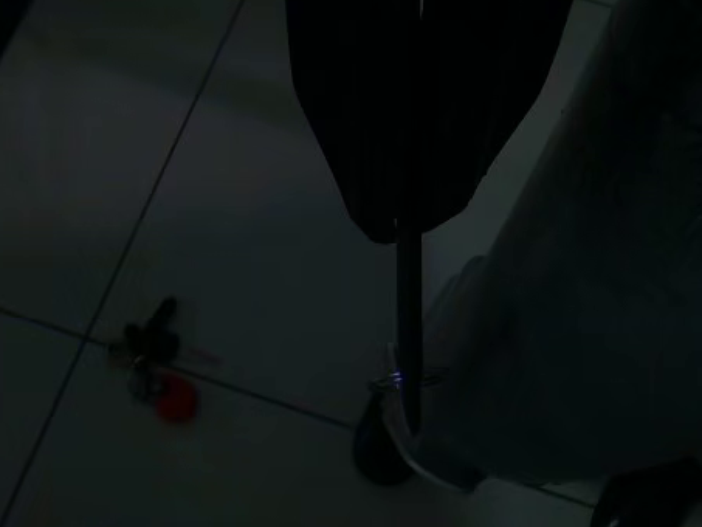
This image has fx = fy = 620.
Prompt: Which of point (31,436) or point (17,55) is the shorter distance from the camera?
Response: Point (31,436).

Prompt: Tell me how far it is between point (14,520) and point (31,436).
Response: approx 7.3 centimeters

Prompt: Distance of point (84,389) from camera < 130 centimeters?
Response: yes

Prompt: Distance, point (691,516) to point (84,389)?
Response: Approximately 58.5 centimeters.

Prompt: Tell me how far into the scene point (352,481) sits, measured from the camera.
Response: Its depth is about 55.0 centimeters.

